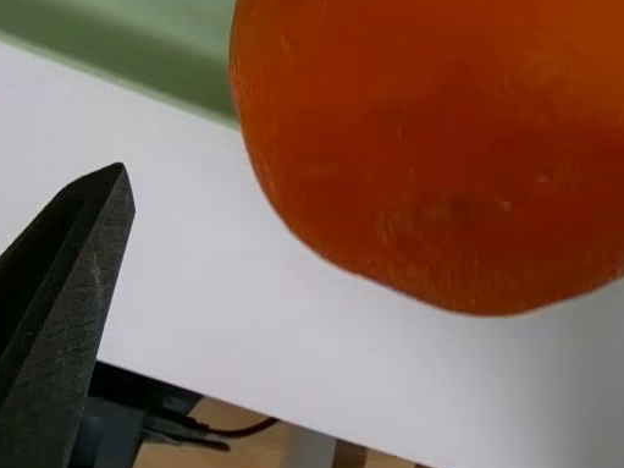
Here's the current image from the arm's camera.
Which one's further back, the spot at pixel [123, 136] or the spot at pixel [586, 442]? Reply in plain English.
The spot at pixel [586, 442] lies farther out.
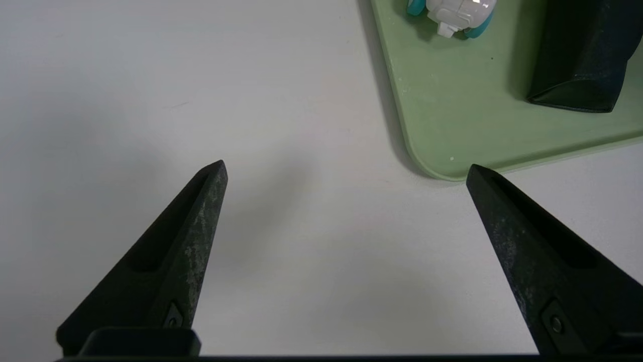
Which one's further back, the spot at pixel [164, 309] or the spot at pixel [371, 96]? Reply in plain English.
The spot at pixel [371, 96] lies farther out.
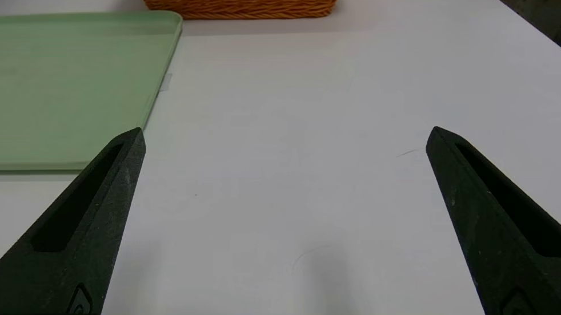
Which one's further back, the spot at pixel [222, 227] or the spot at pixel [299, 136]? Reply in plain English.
The spot at pixel [299, 136] lies farther out.
